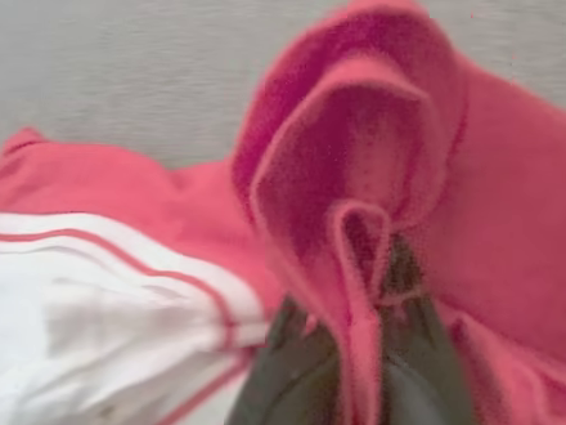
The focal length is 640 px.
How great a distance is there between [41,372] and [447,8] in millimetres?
188

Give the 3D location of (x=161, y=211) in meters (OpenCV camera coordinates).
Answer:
(-0.043, 0.000, 0.231)

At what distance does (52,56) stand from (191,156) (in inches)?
5.12

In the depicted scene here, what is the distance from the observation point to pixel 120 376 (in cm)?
19.9

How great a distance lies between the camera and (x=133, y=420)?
20.5 centimetres

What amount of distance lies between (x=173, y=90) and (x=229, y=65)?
29mm

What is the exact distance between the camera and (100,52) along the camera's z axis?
326 millimetres

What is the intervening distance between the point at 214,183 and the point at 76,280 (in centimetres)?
5.6

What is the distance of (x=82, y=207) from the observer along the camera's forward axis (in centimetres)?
24.8

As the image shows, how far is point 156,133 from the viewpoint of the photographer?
0.920 ft

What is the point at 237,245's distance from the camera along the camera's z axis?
0.685 feet

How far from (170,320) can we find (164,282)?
1.3 centimetres

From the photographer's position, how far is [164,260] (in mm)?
214

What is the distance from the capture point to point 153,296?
20.4 cm

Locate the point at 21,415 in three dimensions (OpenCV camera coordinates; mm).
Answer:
(-78, 61, 199)

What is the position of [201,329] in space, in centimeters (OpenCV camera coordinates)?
(-2.4, 3.5, 19.6)

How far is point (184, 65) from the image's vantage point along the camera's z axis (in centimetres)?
29.0
